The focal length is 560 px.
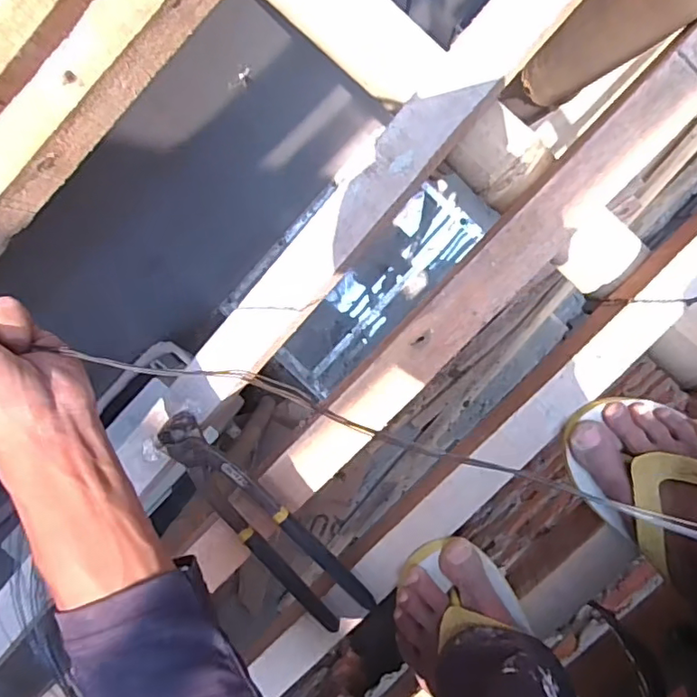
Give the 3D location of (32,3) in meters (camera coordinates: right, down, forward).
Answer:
(-0.240, -0.263, 0.430)

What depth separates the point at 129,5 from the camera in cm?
41.8

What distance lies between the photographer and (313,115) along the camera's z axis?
5.177ft

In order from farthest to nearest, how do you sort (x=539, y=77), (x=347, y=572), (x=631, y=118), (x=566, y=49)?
1. (x=539, y=77)
2. (x=566, y=49)
3. (x=347, y=572)
4. (x=631, y=118)

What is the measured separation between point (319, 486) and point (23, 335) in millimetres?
249

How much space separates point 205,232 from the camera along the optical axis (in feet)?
4.838

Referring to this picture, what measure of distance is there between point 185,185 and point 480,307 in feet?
3.698

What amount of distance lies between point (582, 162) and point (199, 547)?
425 millimetres

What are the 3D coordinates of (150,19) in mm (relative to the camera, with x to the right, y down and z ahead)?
(-149, -247, 424)

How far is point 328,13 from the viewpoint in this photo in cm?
48.4

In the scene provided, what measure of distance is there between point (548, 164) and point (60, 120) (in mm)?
388

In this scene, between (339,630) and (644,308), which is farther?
(339,630)

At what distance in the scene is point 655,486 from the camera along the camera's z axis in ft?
1.286

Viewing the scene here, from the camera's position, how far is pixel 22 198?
473mm

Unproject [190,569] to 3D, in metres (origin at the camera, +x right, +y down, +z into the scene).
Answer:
(-0.084, 0.117, 0.300)

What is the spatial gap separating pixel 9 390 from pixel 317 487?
0.253 m

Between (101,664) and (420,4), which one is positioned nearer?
(101,664)

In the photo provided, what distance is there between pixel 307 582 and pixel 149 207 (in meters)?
1.072

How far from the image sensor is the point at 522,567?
1.528 ft

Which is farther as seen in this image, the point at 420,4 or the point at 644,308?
the point at 420,4

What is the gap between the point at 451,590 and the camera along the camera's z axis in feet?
1.464

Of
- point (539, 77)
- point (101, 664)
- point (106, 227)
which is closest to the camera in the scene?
point (101, 664)

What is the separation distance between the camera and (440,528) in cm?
46.2
